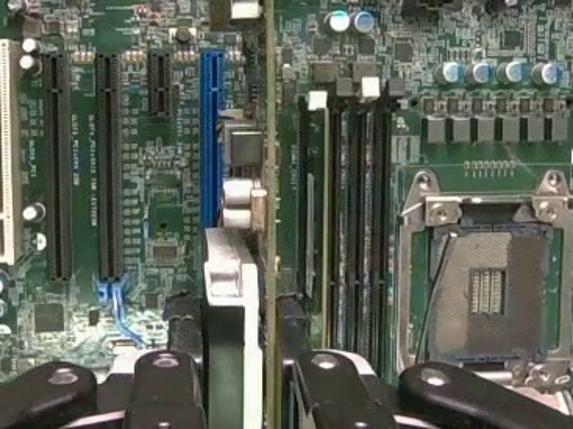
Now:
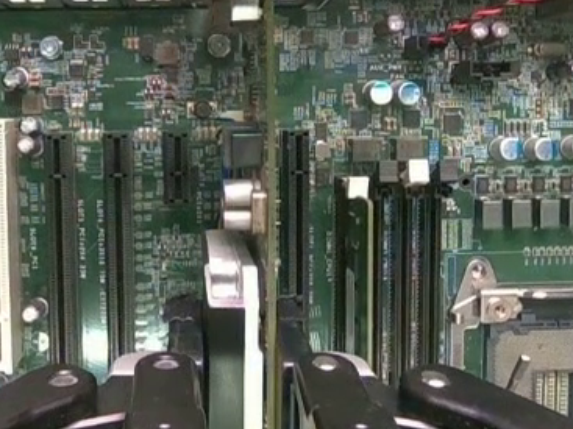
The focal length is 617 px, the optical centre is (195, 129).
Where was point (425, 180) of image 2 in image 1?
[376, 95]
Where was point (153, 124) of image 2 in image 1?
[139, 47]
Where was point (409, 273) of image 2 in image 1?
[363, 182]
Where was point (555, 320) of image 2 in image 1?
[489, 224]
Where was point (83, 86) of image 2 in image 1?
[77, 14]
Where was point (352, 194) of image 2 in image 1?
[312, 106]
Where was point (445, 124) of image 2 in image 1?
[396, 51]
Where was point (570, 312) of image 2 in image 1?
[503, 217]
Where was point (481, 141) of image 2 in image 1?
[428, 66]
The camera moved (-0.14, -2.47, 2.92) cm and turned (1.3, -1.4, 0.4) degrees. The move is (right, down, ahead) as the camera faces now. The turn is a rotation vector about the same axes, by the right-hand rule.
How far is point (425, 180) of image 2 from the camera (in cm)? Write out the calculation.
Same point in image 1: (376, 95)
Lens distortion: small
Corrected for the turn = (376, 95) rotated by (-1.3, 1.4, -0.4) degrees = (392, 108)
Shift in y = 108 - 180 = -72 px
Pixels from centre = 108 - 129 = -21 px
Depth = (focal length * move down - pixels from centre * move ahead) / shift = (617 * (-2.47) - (-21) * 2.92) / (-72) = (-1523.99 - (-61.32)) / (-72) = -1462.67 / (-72) = 20.3 cm
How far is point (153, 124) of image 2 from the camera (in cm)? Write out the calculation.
Same point in image 1: (139, 47)
Lens distortion: small
Corrected for the turn = (139, 47) rotated by (-1.3, 1.4, -0.4) degrees = (154, 62)
Shift in y = 62 - 124 = -62 px
Pixels from centre = 62 - 129 = -67 px
Depth = (focal length * move down - pixels from centre * move ahead) / shift = (617 * (-2.47) - (-67) * 2.92) / (-62) = (-1523.99 - (-195.64)) / (-62) = -1328.35 / (-62) = 21.4 cm
